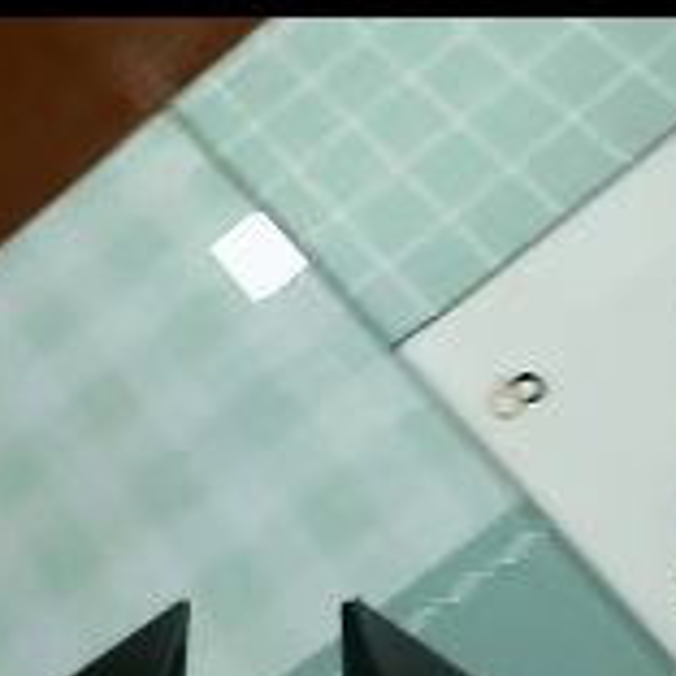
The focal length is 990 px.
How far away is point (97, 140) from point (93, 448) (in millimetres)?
223

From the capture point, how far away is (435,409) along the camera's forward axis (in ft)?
1.890

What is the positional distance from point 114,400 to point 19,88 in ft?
0.774

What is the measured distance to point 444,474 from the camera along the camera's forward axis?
21.96 inches

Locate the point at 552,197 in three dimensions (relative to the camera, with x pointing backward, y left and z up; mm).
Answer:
(-618, -127, 83)

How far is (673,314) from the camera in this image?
0.569 meters

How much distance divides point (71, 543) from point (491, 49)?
0.414 m

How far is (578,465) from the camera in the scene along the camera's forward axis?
1.783ft

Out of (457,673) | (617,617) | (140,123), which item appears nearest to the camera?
(457,673)

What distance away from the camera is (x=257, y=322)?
626 mm

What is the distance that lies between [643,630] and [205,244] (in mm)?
356

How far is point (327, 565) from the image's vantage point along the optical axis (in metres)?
0.549

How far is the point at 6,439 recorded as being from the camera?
0.632 m

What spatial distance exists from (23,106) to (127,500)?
0.957 feet

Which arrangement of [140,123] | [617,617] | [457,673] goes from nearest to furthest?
1. [457,673]
2. [617,617]
3. [140,123]

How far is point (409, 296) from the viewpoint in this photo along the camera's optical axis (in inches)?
24.05

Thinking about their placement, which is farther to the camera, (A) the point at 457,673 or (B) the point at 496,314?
(B) the point at 496,314

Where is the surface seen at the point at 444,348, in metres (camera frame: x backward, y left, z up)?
(-0.591, -0.062, -0.007)

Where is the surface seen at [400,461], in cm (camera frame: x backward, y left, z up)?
(-56.7, -3.6, -7.0)

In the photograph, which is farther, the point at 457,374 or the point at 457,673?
the point at 457,374

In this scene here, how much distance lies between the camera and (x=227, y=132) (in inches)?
27.28

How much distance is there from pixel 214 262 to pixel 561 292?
0.720 feet
